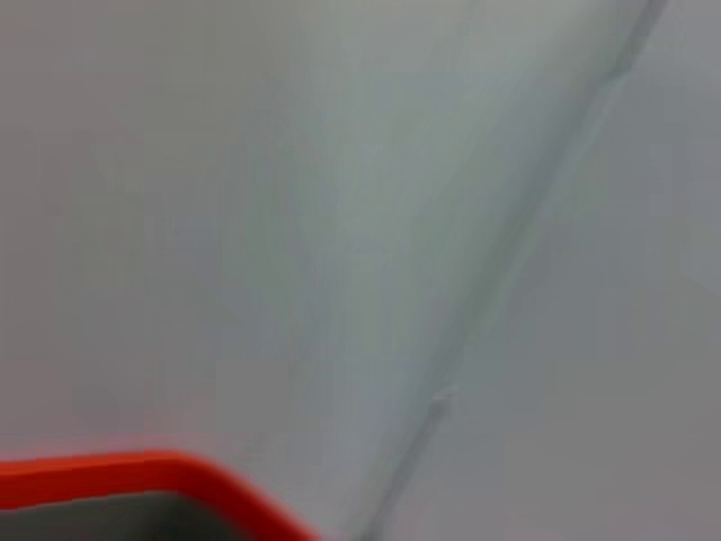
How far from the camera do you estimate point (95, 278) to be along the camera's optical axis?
12.12 inches

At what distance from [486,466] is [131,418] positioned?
54.7cm

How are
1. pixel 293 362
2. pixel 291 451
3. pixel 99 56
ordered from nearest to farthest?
pixel 99 56 < pixel 293 362 < pixel 291 451

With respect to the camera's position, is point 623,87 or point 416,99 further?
point 623,87

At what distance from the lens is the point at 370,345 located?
57.4 centimetres

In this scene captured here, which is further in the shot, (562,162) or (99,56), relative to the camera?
(562,162)

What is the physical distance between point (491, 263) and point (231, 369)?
14.24 inches

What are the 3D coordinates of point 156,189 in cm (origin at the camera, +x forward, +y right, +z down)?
(30.7, -8.8, -3.8)

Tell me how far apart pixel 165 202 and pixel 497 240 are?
438mm

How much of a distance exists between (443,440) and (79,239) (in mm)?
640

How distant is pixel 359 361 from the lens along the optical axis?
576 millimetres

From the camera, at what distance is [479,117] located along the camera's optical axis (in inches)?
20.41

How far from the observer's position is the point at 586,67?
0.64 metres

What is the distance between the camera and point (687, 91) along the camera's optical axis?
0.75 metres

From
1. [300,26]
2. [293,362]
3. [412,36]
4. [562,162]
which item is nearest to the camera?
[300,26]

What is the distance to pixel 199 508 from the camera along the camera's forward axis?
423 millimetres

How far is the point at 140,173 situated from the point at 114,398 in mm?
129

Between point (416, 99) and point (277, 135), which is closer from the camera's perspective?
point (277, 135)

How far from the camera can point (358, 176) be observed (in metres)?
0.43

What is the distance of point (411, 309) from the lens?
60.6 centimetres

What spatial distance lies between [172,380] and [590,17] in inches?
18.14

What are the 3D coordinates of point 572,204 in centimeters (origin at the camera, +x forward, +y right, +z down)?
(79.5, 25.3, -8.1)

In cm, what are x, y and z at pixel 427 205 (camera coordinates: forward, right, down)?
(52.5, 5.7, -5.3)
